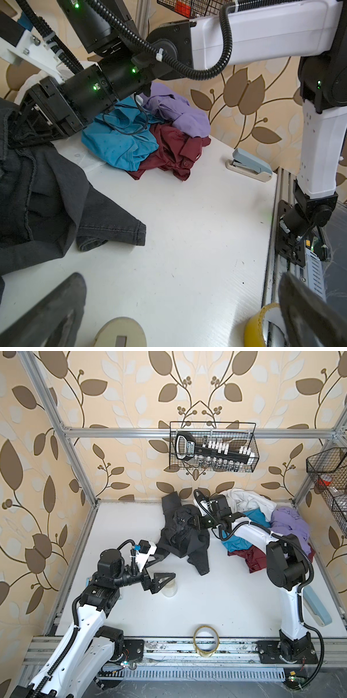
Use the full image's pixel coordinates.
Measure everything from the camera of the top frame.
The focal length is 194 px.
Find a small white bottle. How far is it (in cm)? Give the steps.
Location: (121, 332)
Opposite edges: (98, 331), (143, 331)
Size in the image = 143 - 98 = 45 px
Actual size ≈ 4.0 cm
Depth = focal length * actual size / size in the image = 194 * 4.0 / 45 = 17.2 cm
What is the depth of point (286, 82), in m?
0.642
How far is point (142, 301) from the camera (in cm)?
29.6
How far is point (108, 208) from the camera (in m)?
0.340
